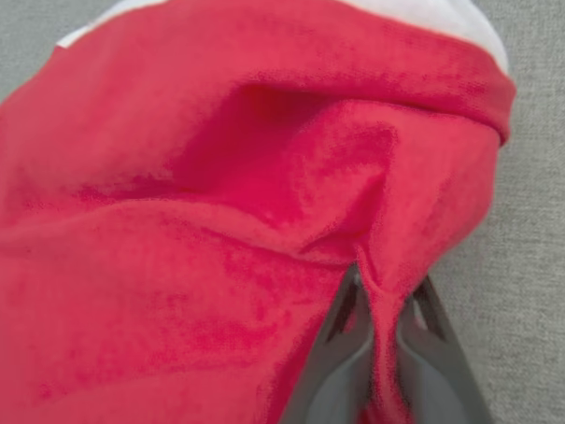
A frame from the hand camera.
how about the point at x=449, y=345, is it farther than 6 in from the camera nope
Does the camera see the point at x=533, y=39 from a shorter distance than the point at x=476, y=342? nope
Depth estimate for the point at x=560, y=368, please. The depth is 4.4 in.
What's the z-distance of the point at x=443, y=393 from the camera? 2.5 in, roughly.
